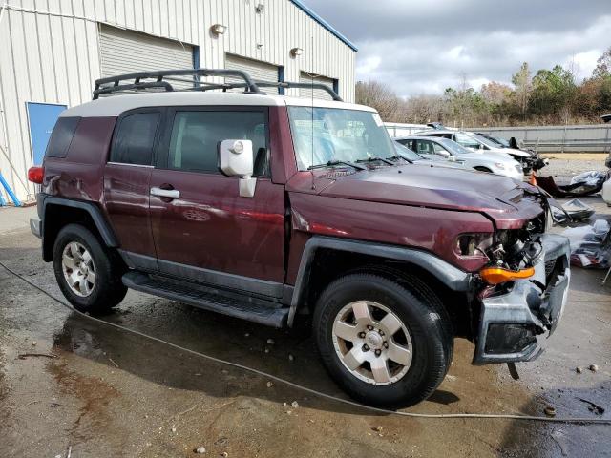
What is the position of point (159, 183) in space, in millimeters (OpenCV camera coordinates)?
(-1168, -364, 3850)

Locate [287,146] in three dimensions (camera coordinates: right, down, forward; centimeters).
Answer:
(-12, -57, 334)

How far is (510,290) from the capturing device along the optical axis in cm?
287

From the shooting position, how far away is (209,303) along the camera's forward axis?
12.0ft

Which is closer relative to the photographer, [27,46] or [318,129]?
[318,129]

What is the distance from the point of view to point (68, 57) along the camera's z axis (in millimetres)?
11289

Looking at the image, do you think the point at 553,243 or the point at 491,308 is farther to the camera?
the point at 553,243

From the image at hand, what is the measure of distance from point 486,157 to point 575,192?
2.26m

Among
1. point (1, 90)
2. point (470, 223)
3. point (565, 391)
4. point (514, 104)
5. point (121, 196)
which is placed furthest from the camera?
point (514, 104)

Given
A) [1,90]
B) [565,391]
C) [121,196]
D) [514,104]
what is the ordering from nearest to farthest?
[565,391] < [121,196] < [1,90] < [514,104]

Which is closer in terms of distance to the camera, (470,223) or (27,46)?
(470,223)

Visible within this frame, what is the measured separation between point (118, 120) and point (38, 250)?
13.7 ft

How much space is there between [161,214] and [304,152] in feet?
4.29

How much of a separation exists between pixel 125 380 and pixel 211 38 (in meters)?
13.1

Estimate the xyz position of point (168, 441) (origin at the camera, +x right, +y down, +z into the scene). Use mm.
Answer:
(-807, 1251, 2826)

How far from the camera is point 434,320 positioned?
2820 millimetres

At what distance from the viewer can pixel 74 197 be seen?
4.47 m

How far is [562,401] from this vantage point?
324 cm

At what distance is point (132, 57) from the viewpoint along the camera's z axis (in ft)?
41.7

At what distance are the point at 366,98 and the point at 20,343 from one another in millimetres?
11234

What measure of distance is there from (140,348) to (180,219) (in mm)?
1176

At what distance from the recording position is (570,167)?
70.8 ft

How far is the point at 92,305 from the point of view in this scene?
4.57 meters
